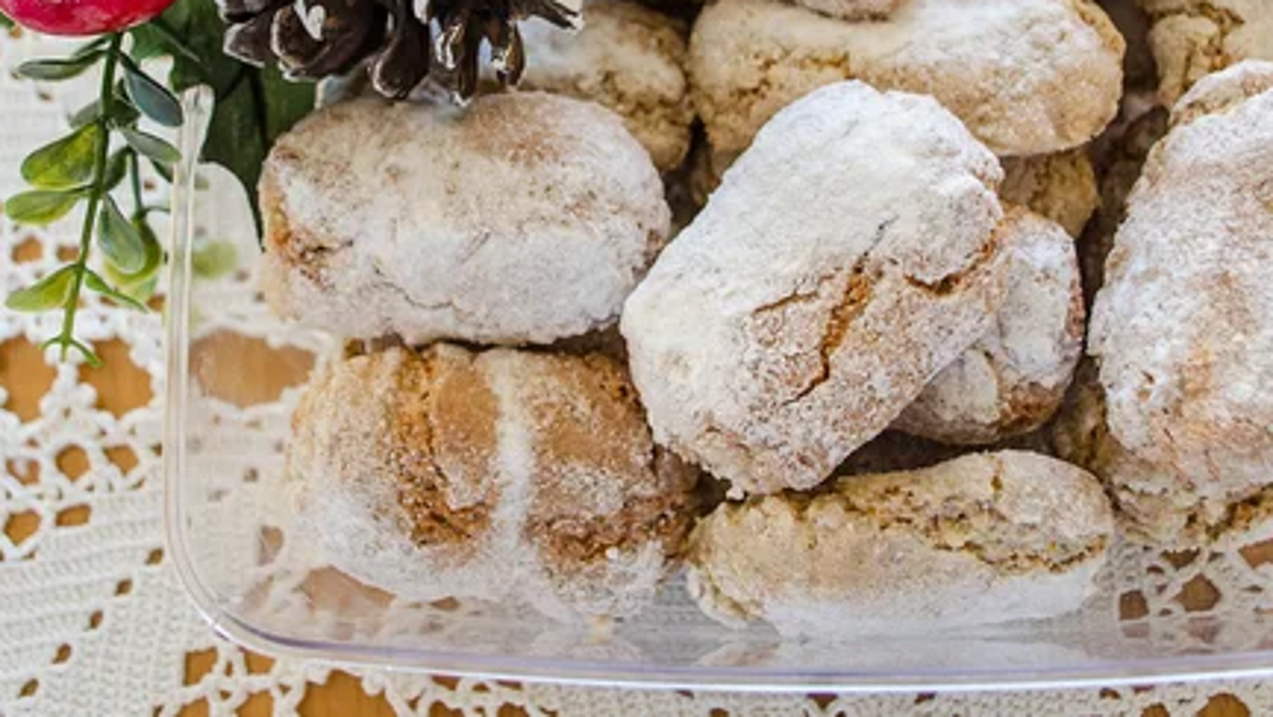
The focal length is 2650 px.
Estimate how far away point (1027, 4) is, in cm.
41.1
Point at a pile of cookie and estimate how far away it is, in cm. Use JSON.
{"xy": [877, 160], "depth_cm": 38.6}
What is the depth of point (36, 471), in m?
0.47
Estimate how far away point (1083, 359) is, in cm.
40.6
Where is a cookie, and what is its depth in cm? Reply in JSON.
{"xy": [1248, 304], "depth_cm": 38.4}
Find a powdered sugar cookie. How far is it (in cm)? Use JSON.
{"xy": [818, 286], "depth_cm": 38.3}
